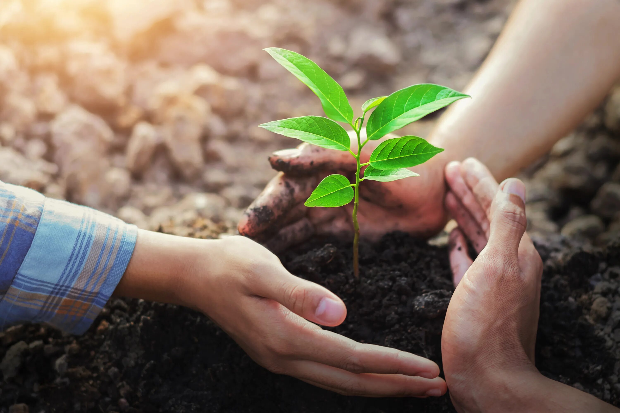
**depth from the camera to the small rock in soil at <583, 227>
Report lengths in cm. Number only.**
50.8

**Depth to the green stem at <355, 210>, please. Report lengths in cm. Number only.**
32.5

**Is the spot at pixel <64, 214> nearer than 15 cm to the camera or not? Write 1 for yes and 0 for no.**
0

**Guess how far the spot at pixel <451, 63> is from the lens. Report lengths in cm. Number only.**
69.1

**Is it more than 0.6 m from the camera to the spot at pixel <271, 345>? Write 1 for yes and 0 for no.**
0

